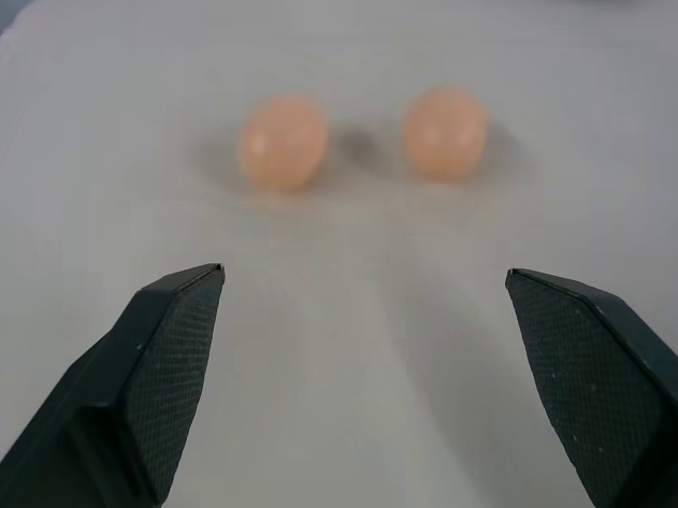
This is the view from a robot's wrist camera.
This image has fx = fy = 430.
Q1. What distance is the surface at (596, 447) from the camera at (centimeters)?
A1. The surface at (596, 447) sits about 6.8 centimeters away.

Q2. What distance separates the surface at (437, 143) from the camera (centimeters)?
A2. 19.8 centimeters or so.

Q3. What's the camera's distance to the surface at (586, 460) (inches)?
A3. Close to 2.8 inches.

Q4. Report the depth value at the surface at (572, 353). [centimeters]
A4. Roughly 7.5 centimeters from the viewpoint.

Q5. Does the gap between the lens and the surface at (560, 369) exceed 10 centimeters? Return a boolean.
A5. false

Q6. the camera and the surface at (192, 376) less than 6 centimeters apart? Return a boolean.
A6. false

